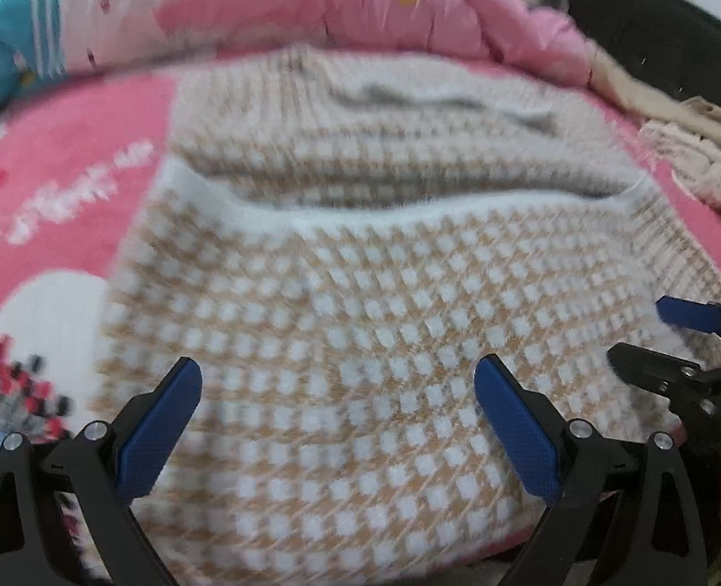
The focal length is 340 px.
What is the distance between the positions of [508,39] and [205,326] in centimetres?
59.1

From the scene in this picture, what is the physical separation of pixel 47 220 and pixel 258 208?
17.3 cm

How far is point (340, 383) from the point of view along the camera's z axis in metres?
0.124

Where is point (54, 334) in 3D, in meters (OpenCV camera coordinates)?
(-0.158, 0.026, 0.124)

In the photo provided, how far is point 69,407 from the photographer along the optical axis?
11.0 cm

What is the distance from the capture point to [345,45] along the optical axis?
418 mm

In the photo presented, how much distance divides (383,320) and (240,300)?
0.061 meters

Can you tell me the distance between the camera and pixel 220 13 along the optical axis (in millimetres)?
318

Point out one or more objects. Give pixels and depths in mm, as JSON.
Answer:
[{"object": "sweater", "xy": [337, 357], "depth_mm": 129}]

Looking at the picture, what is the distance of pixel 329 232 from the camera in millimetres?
155

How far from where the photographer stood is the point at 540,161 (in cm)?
18.4

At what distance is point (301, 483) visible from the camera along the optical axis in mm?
106

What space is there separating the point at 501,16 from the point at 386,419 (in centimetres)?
58.8

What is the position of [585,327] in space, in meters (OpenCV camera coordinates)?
(0.107, 0.018, 0.136)

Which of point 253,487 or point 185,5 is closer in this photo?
point 253,487

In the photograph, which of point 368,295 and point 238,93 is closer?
point 368,295

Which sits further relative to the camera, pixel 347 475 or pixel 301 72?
pixel 301 72

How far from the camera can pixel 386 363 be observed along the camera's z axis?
0.128 m
